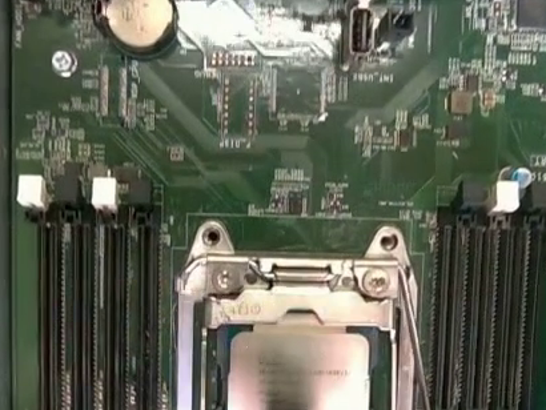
> Estimate depth: the cpu near (306, 362). (Unit: inches) A rough figure will do.
6in from the camera.
> How far does the camera sit from the surface at (176, 112) (inches)? A rough figure will do.
It's roughly 7in from the lens.
> How long would a straight line from the cpu near (306, 362) to the surface at (440, 173) be (inches)? A rough figure will do.
Estimated: 3in.
> What is the distance between the camera and the surface at (474, 96) (inches)? A rough figure will do.
Looks like 7in.
> Camera distance of the surface at (440, 173) (inches)? A rough figure will do.
7in or so.
> I'd like the distance from the camera to the surface at (437, 25). (Unit: inches) A rough figure will do.
Around 7in.
